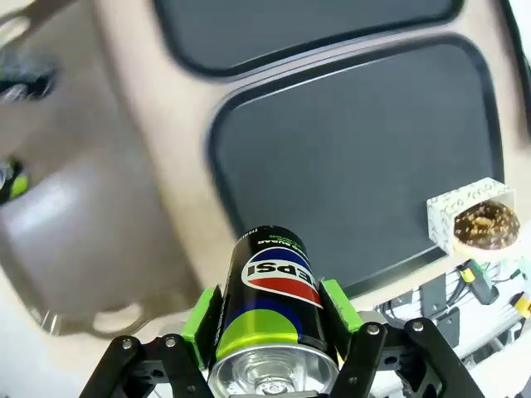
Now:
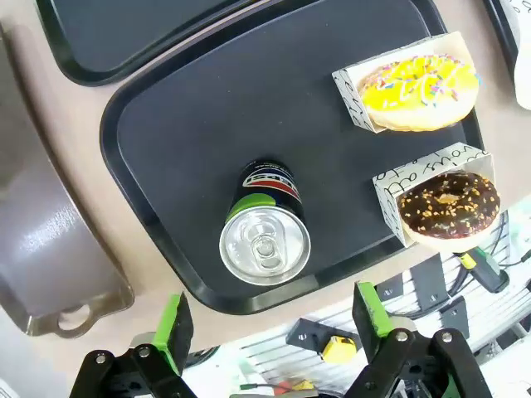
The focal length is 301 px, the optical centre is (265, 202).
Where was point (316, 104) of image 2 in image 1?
[397, 137]
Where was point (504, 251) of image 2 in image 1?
[494, 269]
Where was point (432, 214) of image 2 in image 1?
[477, 231]
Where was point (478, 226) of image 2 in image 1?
[507, 243]
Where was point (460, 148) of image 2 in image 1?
[490, 183]
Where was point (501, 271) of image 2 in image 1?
[492, 286]
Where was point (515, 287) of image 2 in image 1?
[502, 301]
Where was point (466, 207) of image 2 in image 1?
[501, 228]
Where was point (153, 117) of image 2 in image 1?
[259, 126]
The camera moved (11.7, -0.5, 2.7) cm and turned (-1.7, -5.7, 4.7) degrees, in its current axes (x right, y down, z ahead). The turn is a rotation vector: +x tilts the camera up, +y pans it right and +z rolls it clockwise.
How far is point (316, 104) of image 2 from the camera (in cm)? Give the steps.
Same point in image 1: (397, 137)
Lens distortion: too large to triangulate
Estimated depth ≈ 24.9 cm
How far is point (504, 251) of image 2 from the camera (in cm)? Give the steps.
Same point in image 1: (494, 269)
Lens distortion: too large to triangulate
Estimated depth ≈ 47.3 cm
